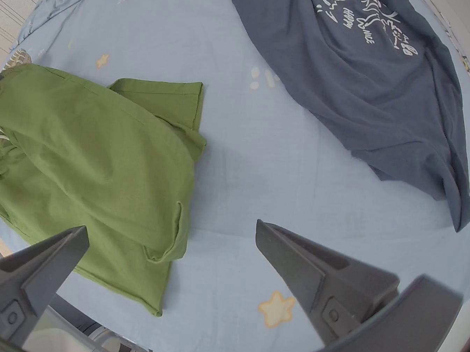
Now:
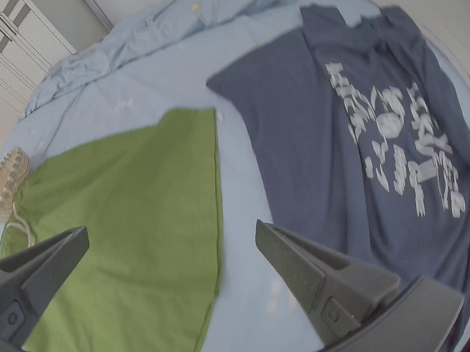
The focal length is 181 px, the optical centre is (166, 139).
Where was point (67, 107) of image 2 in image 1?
[67, 17]
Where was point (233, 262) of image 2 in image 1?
[219, 61]
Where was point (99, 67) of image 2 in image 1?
out of view
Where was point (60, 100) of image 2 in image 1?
[57, 17]
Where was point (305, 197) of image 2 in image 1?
[270, 19]
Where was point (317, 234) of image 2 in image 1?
[281, 36]
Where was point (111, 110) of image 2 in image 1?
[114, 5]
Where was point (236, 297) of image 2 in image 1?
[223, 82]
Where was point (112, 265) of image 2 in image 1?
[119, 83]
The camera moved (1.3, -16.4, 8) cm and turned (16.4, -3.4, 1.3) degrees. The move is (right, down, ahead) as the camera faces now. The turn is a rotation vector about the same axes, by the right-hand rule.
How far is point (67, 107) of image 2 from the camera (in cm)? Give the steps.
Same point in image 1: (67, 17)
Lens distortion: too large to triangulate
Estimated depth ≈ 62.7 cm
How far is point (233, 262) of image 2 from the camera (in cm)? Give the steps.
Same point in image 1: (219, 61)
Lens distortion: too large to triangulate
Estimated depth ≈ 15.7 cm
